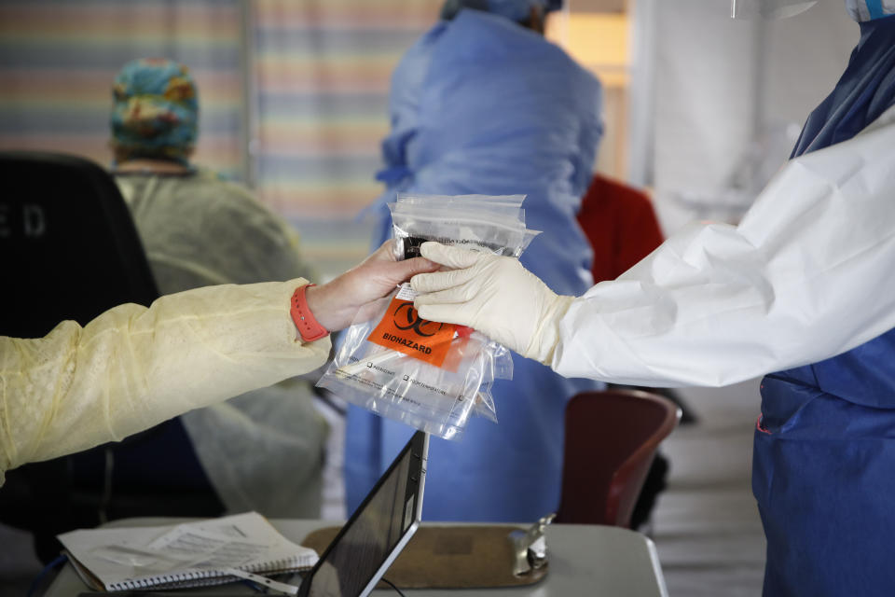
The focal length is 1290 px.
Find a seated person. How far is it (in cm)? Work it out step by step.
Position in the image: (218, 253)
Edges: (144, 59), (293, 514)
Apparent size = √((293 - 144)² + (514 - 59)²) = 479 px
Real size ≈ 84.4 cm
Depth = focal length × real size / apparent size = 1290 × 84.4 / 479 = 227.3 cm
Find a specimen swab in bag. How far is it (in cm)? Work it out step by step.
Position in the image: (425, 348)
Edges: (397, 419), (475, 195)
Apparent size = √((475 - 397)² + (419 - 195)²) = 237 px
Real size ≈ 26.5 cm
Depth = focal length × real size / apparent size = 1290 × 26.5 / 237 = 144.2 cm
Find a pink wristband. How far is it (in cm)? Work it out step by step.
Position in the image: (305, 317)
Edges: (296, 288), (313, 340)
Apparent size = √((313 - 296)² + (340 - 288)²) = 55 px
Real size ≈ 6.5 cm
Depth = focal length × real size / apparent size = 1290 × 6.5 / 55 = 152.5 cm
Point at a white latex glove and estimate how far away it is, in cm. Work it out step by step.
Position in the image: (490, 299)
Edges: (416, 275), (557, 329)
Apparent size = √((557 - 416)² + (329 - 275)²) = 151 px
Real size ≈ 16.6 cm
Depth = focal length × real size / apparent size = 1290 × 16.6 / 151 = 141.8 cm
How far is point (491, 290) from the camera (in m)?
1.408
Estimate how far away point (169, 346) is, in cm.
149.8
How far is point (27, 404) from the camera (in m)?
1.481
